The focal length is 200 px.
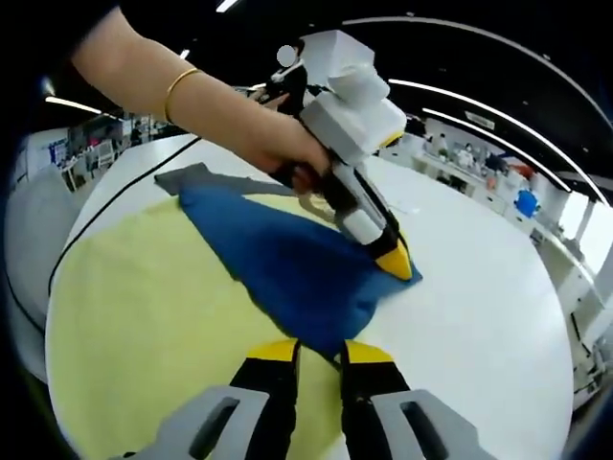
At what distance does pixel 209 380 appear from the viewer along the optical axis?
89 mm

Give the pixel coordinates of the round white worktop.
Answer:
(497, 315)

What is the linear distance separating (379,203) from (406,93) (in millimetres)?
6503

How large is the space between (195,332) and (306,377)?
0.080 meters

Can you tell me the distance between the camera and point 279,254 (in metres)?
0.189

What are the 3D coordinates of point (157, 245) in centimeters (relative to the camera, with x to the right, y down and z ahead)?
(-17.6, 0.0, 17.4)

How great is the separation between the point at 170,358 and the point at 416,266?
25.1cm

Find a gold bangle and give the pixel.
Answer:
[170,90]

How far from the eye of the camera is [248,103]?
0.121m

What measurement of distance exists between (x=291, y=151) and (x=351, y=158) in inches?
1.73

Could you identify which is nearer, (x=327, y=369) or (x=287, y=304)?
(x=327, y=369)

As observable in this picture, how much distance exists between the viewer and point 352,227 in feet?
0.488

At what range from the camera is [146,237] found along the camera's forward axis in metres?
0.180

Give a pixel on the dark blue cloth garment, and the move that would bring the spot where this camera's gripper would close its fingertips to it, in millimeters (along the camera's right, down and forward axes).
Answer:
(292, 264), offset (-33, -39, 53)

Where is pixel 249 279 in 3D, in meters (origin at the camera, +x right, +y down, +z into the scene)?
(-0.055, 0.028, 0.160)

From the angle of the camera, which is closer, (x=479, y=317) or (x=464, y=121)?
(x=479, y=317)

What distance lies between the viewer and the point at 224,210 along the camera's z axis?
0.790 feet

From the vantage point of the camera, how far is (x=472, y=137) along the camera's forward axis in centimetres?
398.4

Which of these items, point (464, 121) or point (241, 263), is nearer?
point (241, 263)

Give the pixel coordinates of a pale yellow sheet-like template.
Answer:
[144, 327]

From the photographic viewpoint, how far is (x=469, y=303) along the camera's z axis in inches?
6.89
